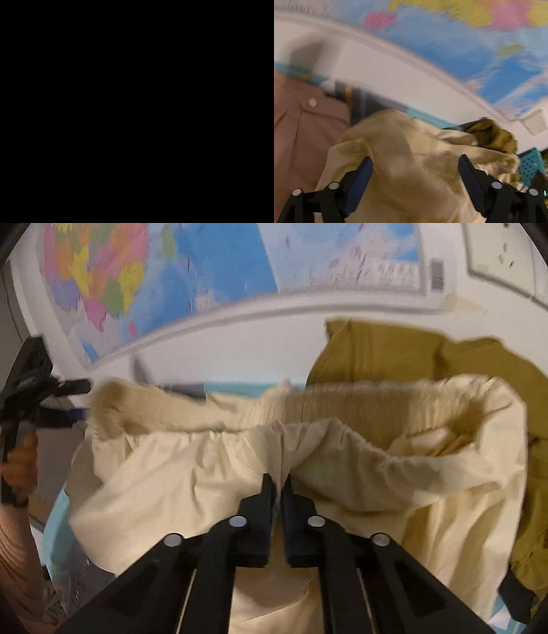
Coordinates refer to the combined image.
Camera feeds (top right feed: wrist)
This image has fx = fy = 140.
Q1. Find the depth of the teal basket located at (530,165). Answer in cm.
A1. 63.7

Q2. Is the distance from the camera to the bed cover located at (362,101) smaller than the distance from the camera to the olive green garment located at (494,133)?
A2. Yes

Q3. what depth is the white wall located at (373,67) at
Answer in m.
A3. 0.210

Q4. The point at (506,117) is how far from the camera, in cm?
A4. 34.1

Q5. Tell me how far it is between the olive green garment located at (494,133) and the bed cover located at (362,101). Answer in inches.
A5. 13.2

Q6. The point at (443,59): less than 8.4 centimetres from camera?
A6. No

